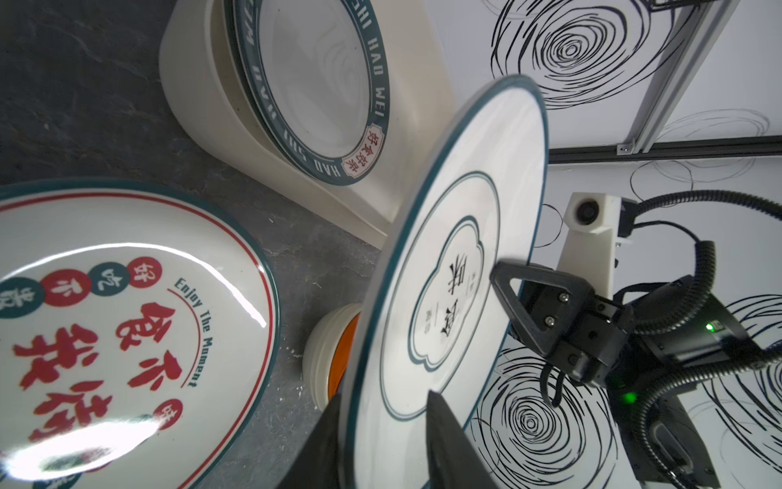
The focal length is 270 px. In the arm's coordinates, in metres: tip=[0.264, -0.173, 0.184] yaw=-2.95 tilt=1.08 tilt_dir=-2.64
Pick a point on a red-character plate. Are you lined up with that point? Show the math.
Red-character plate: pixel (134, 371)
Spot straight below the gripper: (380, 404)
Offset right in the image ≈ -0.015 m
Offset up in the image ≈ -0.034 m, ignoring height (the point only appears above the landing spot because of the viewpoint)
Image right, in the arm's axes = (cos(yaw), sin(yaw)) = (cos(-2.95), sin(-2.95)) = (-0.982, -0.190)
Image up, in the arm's axes = (-sin(yaw), cos(yaw)) = (0.190, -0.982)
Move = offset right × image right + offset up × image up = -0.015 × (-0.982, -0.190) + (-0.034) × (0.190, -0.982) = (0.008, 0.036) m
Target = tip + move = (0.264, -0.173) + (0.008, 0.036) = (0.272, -0.137) m
Distance to move = √(0.008² + 0.036²) = 0.037 m
Lined up (within 0.02 m)? 0.037 ≥ 0.02, so no
